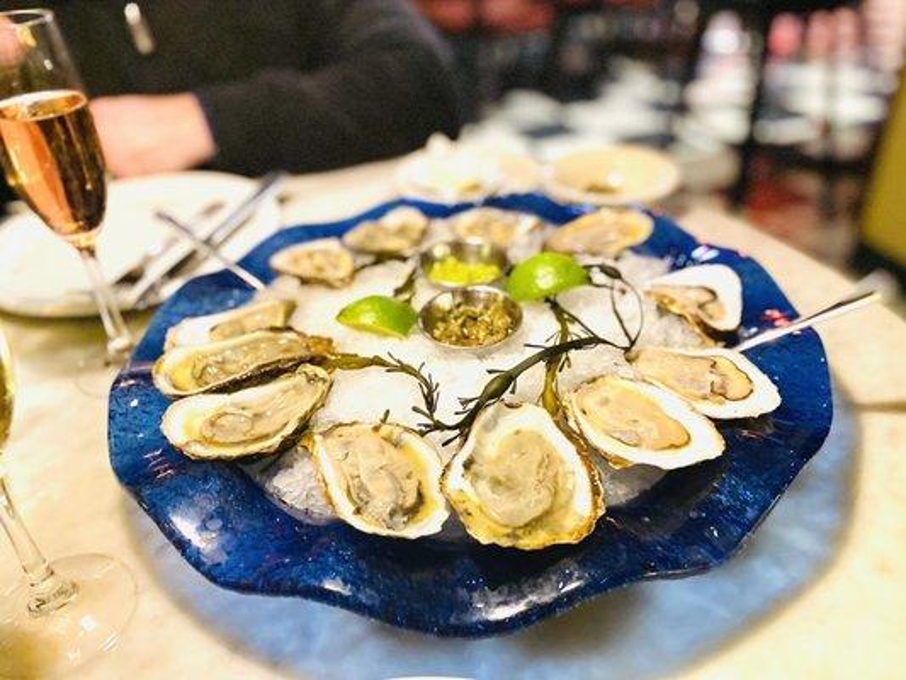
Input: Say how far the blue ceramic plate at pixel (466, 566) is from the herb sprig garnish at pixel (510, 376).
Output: 11.2cm
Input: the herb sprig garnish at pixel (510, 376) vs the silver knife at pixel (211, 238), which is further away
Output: the silver knife
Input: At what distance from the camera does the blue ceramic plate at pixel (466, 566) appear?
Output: 52.5cm
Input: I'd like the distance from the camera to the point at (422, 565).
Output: 52.9cm
